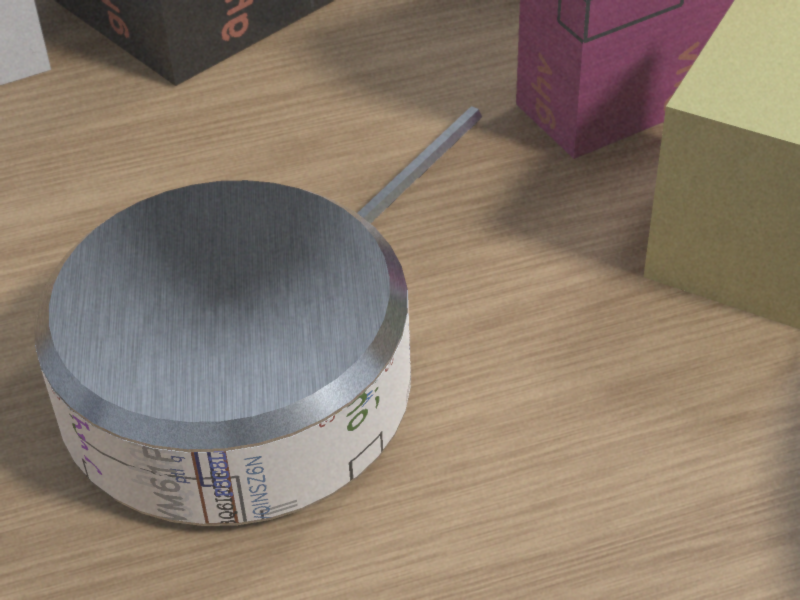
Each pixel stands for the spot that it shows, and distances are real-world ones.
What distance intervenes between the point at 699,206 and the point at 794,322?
4.0 centimetres

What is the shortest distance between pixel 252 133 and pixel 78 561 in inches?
5.96

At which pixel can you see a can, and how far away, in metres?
[226, 351], 0.309 metres

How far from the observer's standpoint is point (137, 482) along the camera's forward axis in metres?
0.31

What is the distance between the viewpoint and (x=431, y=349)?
355mm

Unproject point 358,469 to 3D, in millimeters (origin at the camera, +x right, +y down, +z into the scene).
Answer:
(-9, 38, 321)

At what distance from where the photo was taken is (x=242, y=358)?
30.7cm

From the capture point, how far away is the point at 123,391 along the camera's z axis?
0.30 metres

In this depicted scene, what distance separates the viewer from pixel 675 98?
33.4 centimetres

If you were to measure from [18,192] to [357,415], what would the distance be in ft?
0.48

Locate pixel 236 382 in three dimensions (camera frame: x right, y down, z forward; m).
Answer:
(-0.035, 0.018, 0.303)

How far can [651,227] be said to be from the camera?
359 millimetres

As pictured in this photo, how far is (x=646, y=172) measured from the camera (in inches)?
15.77

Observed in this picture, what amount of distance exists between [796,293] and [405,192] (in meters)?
0.11

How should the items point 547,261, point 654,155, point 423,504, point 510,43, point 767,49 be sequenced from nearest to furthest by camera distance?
point 423,504
point 767,49
point 547,261
point 654,155
point 510,43

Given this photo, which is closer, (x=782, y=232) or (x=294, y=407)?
(x=294, y=407)

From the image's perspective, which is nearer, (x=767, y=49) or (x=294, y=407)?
(x=294, y=407)

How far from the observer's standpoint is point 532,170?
40.3 cm
